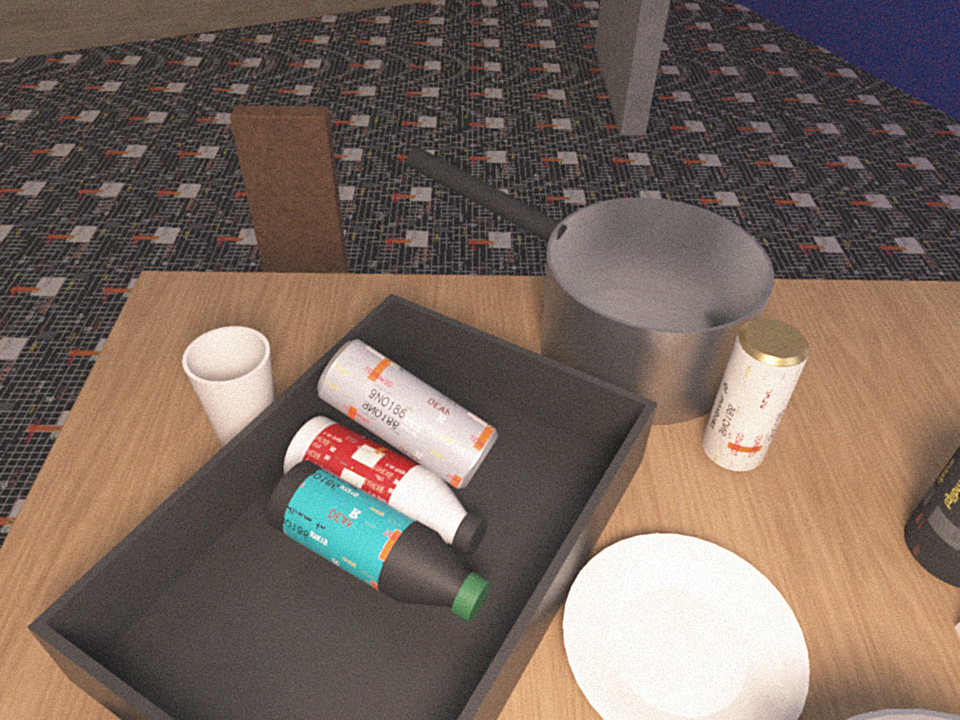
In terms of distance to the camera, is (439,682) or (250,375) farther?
(250,375)

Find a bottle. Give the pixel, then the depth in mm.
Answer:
(373, 541), 513 mm

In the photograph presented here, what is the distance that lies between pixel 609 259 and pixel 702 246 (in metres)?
0.094

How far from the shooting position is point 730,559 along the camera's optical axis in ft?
1.882

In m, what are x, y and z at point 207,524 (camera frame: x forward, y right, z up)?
(0.578, -0.205, -0.124)

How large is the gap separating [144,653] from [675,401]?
459 millimetres

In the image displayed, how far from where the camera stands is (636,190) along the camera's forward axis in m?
2.504

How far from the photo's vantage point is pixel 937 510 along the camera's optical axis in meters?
0.565

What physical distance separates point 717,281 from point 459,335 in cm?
27.7

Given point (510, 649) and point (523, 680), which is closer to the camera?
point (510, 649)

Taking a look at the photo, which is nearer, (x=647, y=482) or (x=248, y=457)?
(x=248, y=457)

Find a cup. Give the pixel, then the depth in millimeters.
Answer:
(227, 364), 638 millimeters

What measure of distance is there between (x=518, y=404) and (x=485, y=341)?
70 mm

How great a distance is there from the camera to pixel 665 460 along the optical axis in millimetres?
667

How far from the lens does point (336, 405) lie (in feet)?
1.886

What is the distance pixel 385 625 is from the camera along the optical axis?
549 mm

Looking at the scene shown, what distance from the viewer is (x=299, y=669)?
52.5cm

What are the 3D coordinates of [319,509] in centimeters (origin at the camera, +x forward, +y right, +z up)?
(52.7, -11.0, -10.2)

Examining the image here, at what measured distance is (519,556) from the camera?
592 mm
